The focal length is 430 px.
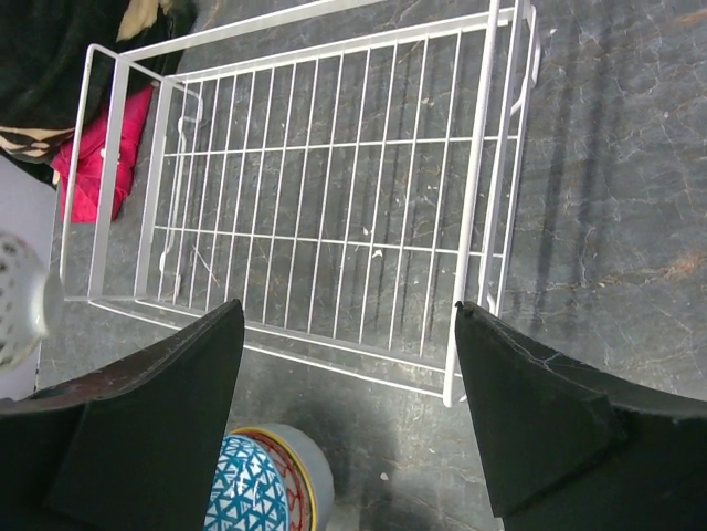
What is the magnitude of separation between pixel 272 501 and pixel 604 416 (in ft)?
1.025

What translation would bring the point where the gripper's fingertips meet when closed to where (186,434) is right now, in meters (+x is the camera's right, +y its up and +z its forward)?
(-0.036, -0.021, -0.053)

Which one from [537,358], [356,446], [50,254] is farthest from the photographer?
[50,254]

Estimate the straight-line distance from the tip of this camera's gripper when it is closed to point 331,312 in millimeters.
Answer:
278

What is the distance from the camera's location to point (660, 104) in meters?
0.298

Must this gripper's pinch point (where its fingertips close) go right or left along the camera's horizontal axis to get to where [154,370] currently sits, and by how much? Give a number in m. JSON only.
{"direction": "left", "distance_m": 0.038}

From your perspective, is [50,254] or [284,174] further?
[50,254]

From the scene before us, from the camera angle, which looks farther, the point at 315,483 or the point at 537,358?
the point at 315,483

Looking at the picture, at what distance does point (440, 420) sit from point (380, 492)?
9.3 cm

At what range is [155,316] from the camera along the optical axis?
22.06 inches

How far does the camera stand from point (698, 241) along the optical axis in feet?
0.933

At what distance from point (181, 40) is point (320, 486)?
0.415 m

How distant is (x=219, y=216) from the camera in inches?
20.08

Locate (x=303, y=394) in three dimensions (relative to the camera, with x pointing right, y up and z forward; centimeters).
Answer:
(-5.1, -12.9, 43.8)

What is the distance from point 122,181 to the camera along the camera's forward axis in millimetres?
588

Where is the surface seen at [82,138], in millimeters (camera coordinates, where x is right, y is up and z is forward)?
(-399, 188, 628)

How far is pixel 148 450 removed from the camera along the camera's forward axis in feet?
0.259

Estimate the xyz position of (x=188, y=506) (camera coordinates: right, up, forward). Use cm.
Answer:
(-3.8, -5.5, 9.9)

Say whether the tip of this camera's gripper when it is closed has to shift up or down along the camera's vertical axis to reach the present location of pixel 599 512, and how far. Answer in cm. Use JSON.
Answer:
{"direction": "down", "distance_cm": 2.3}

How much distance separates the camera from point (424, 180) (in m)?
0.384

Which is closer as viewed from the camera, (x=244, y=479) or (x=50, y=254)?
(x=244, y=479)

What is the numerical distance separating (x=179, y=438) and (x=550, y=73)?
0.362 meters

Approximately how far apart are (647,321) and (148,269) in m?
0.552

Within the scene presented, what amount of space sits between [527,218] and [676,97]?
0.407 ft

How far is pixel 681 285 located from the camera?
0.288 metres

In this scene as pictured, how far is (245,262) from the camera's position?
48.6 centimetres

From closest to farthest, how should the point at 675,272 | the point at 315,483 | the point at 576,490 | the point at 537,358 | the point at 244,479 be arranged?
the point at 576,490, the point at 537,358, the point at 675,272, the point at 244,479, the point at 315,483
